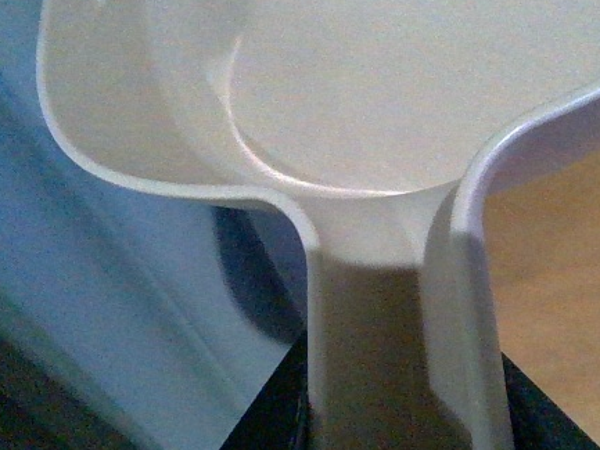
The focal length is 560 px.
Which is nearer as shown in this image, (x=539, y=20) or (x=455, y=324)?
(x=455, y=324)

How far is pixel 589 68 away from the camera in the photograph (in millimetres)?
147

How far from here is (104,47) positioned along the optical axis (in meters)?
0.198

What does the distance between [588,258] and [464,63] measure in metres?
0.309

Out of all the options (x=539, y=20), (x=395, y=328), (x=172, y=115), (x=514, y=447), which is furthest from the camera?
(x=172, y=115)

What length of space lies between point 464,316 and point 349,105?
11.9 centimetres

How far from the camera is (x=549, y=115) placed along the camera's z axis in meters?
0.075

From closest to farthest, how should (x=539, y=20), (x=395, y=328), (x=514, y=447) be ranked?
(x=514, y=447) < (x=395, y=328) < (x=539, y=20)

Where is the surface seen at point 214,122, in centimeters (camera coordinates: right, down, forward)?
(-3.0, -3.7, 20.1)

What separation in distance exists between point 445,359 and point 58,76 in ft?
0.469

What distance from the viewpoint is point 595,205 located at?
447 millimetres

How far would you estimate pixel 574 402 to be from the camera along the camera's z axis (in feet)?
1.089

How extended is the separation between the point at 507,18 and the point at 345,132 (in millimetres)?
60

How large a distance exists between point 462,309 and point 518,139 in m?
0.026

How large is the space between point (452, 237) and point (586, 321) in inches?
13.78

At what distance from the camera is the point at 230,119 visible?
0.658 feet

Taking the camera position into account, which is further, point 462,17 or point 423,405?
point 462,17

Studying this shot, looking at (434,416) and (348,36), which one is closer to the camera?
(434,416)

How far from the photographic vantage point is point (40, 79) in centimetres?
16.2

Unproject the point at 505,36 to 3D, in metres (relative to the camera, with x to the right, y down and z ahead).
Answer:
(0.061, -0.056, 0.161)

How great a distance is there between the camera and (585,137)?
0.298 feet

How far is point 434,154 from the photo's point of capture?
0.162 metres

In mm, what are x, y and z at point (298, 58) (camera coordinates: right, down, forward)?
(0, -58, 195)
